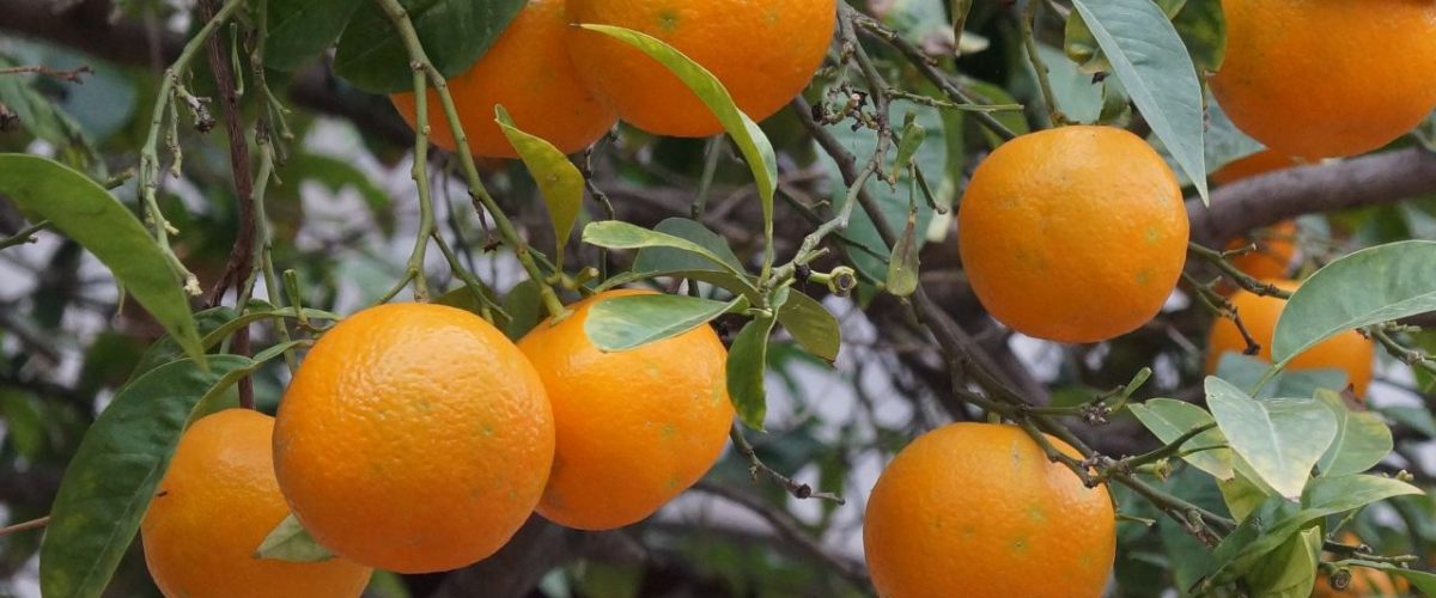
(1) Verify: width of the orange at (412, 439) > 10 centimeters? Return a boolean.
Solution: false
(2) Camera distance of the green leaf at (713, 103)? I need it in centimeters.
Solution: 64.0
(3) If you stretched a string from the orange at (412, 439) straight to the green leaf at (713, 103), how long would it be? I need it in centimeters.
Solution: 12.0
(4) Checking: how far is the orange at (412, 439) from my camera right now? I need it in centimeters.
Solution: 62.2
